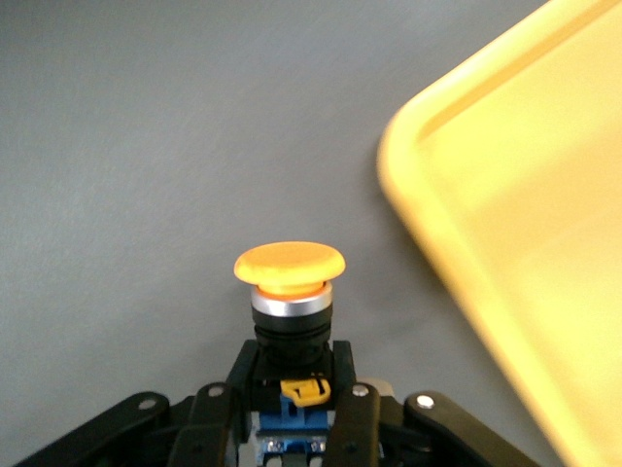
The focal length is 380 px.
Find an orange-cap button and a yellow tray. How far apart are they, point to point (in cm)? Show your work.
Orange-cap button: at (284, 268), depth ≈ 12.8 cm
Yellow tray: at (500, 162), depth ≈ 22.6 cm
Gap in the image plane ≈ 13.4 cm
Depth gap = 22.6 − 12.8 = 9.8 cm
Total distance = √(gap in the image plane² + depth gap²) = √(13.4² + 9.8²) = 16.6 cm
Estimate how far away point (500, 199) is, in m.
0.23
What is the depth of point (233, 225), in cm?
24.3
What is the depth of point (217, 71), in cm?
22.1
